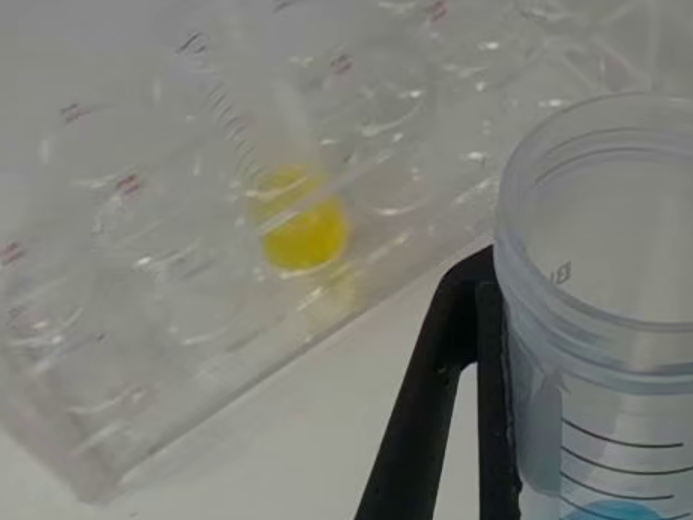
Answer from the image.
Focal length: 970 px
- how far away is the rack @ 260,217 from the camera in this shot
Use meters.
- 0.369 m
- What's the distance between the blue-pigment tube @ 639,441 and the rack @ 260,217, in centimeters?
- 27.7 cm
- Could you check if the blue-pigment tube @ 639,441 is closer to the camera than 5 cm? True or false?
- False
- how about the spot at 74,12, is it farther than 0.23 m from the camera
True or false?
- True
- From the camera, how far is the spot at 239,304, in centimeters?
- 35.0 cm
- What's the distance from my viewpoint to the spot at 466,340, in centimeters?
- 11.6 cm
